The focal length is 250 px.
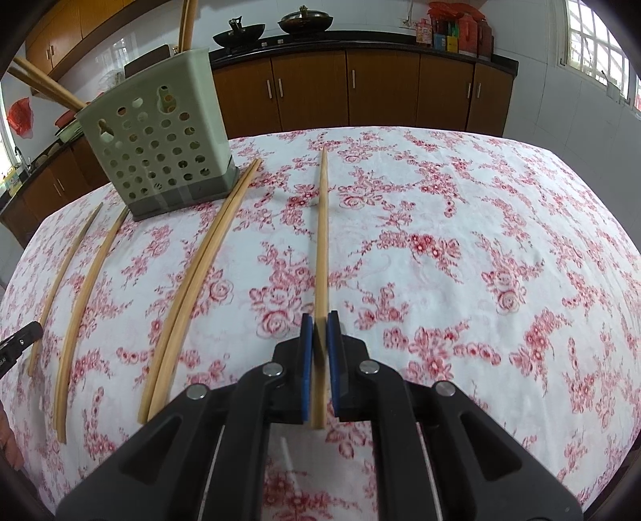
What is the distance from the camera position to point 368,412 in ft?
0.22

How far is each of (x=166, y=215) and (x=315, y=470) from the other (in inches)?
9.76

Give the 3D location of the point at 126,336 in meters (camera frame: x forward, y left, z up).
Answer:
(0.129, 0.137, -0.053)

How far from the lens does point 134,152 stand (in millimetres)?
159

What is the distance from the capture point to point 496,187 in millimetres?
212

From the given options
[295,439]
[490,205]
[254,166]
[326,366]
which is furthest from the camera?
[254,166]

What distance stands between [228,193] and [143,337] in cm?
15.1

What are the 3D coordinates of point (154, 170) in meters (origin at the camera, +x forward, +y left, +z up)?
(0.181, 0.155, 0.085)

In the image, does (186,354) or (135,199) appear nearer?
(186,354)

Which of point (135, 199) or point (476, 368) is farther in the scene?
point (135, 199)

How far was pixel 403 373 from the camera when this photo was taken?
11.0 cm

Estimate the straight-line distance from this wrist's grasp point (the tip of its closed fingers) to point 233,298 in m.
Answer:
0.06

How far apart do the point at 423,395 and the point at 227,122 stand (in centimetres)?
145.5

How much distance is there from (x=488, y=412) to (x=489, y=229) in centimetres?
14.6

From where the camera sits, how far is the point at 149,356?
0.398 feet

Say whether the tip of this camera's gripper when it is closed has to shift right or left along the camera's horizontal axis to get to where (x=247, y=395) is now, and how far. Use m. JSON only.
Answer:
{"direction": "left", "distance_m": 0.023}

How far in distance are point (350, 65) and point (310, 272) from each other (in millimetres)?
1317

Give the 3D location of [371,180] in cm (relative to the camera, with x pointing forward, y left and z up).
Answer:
(22.1, -4.9, 7.7)

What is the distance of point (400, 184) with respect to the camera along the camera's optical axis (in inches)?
8.50

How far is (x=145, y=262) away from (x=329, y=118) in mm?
1322

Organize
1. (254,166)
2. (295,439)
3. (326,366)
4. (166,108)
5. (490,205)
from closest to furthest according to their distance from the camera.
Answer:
(295,439), (326,366), (166,108), (490,205), (254,166)

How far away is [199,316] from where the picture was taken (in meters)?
0.14

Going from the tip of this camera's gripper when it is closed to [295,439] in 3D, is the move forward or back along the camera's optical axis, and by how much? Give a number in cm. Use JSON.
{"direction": "back", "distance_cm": 3.5}

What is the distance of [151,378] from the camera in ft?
0.36

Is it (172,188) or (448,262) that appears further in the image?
(172,188)

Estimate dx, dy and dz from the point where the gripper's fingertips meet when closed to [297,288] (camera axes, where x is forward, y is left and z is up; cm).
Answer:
(2.0, 1.4, 2.0)

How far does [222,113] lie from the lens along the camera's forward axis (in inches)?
43.08
